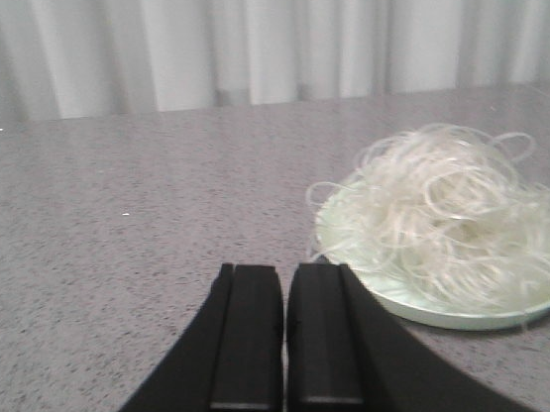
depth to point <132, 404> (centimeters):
7
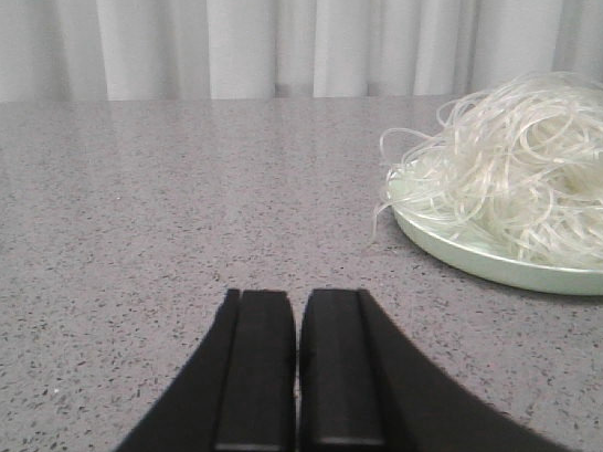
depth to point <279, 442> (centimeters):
7
